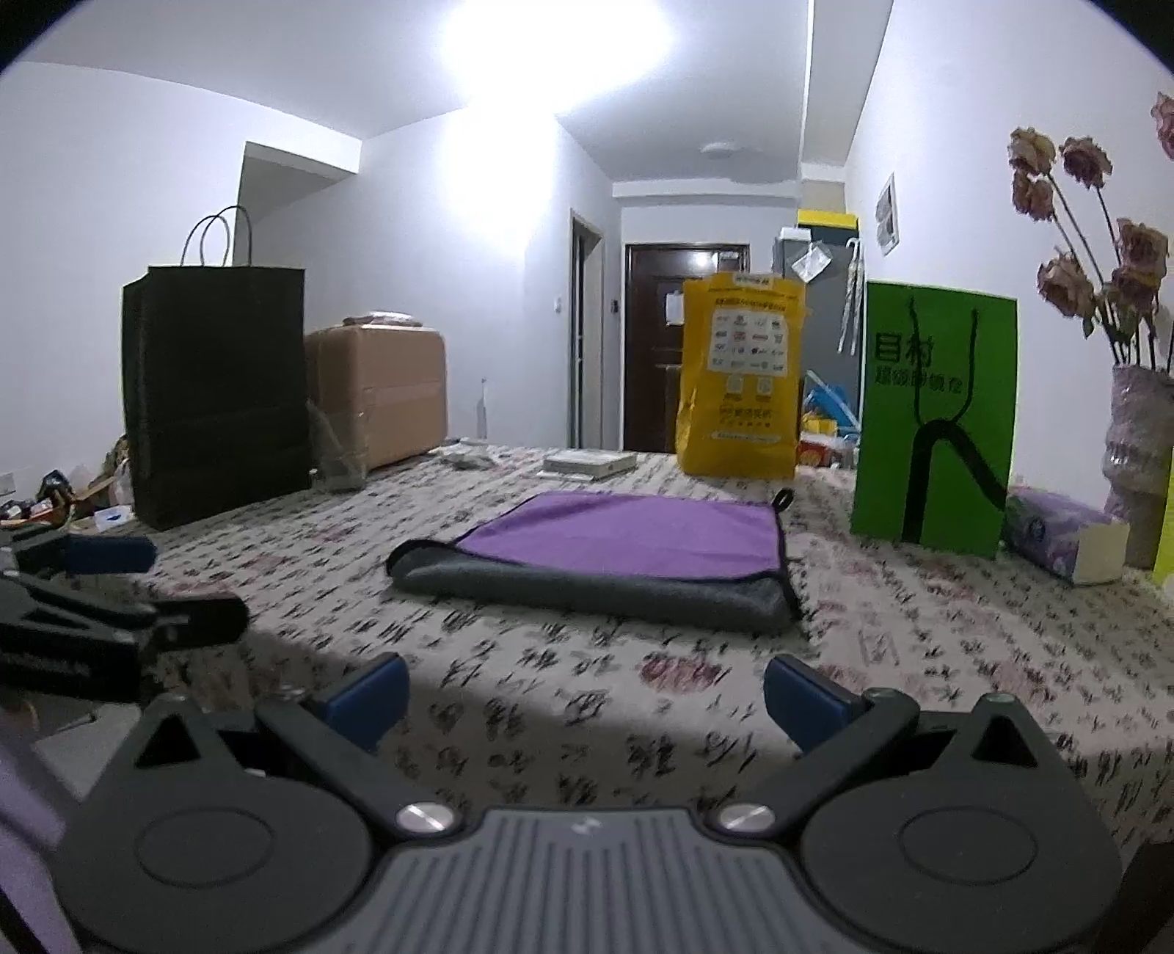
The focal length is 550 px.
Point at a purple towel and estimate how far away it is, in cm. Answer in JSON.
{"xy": [621, 534], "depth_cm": 51.8}
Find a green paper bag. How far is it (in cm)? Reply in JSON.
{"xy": [939, 362], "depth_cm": 45.2}
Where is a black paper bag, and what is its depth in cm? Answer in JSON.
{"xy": [213, 352], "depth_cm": 54.3}
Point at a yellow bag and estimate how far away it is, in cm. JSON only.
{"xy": [743, 323], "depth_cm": 72.7}
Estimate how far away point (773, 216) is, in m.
4.21
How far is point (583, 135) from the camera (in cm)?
332.6
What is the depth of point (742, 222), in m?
4.33
